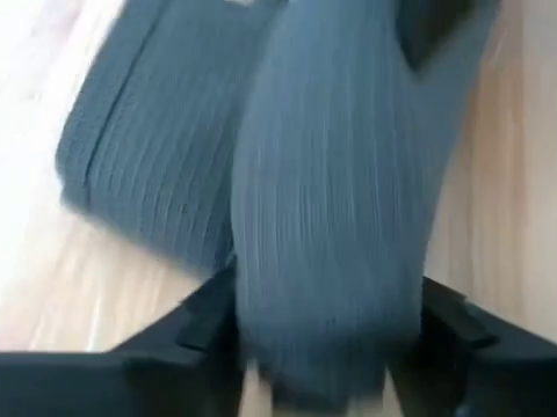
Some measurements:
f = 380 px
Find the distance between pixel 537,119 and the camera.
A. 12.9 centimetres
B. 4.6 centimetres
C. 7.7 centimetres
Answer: A
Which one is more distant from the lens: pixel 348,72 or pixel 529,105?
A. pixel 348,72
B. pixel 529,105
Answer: B
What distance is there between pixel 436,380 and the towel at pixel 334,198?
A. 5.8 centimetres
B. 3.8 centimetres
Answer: B
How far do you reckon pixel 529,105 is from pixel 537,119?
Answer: 0.6 centimetres
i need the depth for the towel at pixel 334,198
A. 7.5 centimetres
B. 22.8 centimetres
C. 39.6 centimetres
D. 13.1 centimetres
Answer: A
